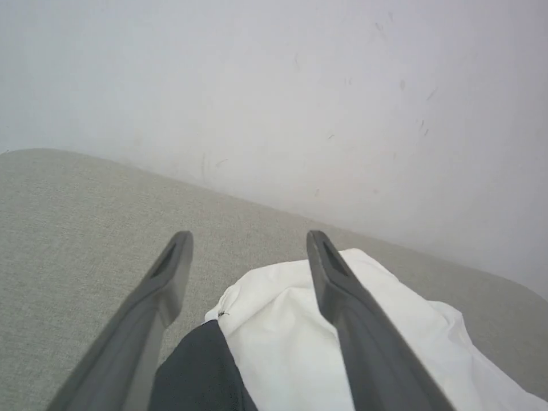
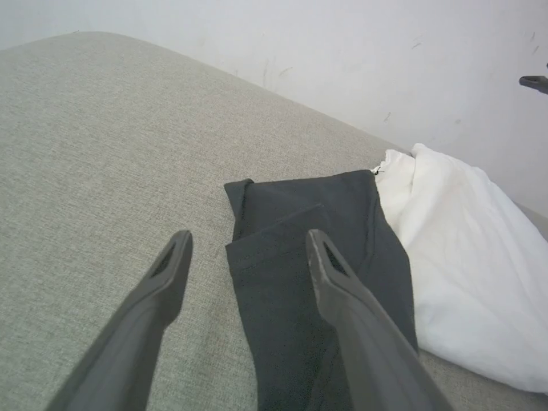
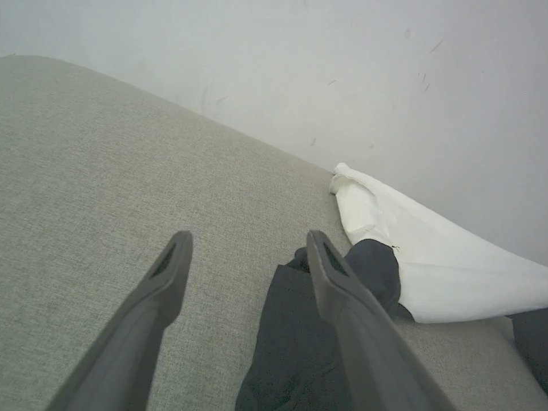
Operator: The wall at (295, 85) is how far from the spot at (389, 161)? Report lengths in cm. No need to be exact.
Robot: 28
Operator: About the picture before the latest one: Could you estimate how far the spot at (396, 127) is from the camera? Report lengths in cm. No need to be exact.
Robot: 58
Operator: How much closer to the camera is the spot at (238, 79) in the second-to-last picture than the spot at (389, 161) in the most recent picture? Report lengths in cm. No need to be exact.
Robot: 26
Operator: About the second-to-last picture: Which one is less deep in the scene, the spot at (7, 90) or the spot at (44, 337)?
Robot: spot at (44, 337)
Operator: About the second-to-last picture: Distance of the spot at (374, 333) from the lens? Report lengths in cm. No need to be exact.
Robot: 7
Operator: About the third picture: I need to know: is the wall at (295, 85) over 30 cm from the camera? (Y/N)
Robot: Y
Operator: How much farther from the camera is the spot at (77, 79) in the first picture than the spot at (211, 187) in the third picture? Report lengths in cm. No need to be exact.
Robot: 19
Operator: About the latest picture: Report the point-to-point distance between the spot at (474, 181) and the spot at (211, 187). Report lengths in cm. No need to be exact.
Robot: 68
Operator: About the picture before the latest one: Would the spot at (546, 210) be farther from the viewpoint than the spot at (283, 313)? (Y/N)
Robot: Y
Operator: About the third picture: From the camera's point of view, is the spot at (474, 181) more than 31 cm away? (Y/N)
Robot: Y
